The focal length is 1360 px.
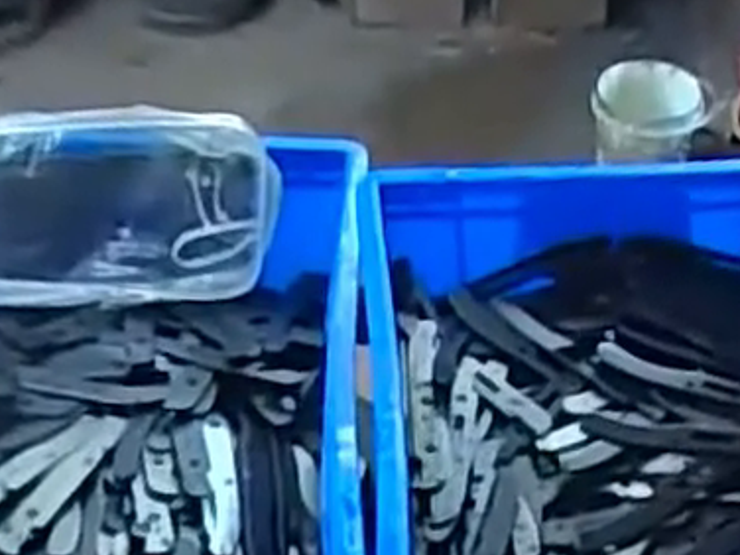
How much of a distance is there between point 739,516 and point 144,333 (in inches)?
13.88

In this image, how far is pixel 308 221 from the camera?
0.899 metres

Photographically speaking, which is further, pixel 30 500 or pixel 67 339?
pixel 67 339

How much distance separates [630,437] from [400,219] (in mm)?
201

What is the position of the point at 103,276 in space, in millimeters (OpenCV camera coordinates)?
(-154, -2, 834)

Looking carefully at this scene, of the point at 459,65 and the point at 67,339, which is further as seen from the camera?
the point at 459,65

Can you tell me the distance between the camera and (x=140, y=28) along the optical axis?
7.592ft

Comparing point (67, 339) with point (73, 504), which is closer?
point (73, 504)

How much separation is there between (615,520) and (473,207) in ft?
0.714

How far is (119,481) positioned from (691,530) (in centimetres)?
29.8

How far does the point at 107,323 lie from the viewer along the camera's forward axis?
2.701ft

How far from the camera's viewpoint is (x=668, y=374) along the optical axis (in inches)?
30.72

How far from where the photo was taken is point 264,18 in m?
2.347

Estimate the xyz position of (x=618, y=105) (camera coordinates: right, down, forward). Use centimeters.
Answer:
(35.7, -24.7, 192.6)

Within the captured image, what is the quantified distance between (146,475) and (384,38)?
67.66 inches

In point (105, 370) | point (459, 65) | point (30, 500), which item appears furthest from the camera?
point (459, 65)

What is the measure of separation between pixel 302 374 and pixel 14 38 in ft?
5.370

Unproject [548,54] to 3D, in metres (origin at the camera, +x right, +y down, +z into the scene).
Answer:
(0.312, -0.393, 2.366)

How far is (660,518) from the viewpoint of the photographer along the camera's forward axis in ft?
2.383

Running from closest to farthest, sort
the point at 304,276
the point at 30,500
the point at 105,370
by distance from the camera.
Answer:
the point at 30,500 → the point at 105,370 → the point at 304,276

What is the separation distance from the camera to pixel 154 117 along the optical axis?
0.813 metres

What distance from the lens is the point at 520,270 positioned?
859 mm

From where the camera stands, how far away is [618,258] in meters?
0.846
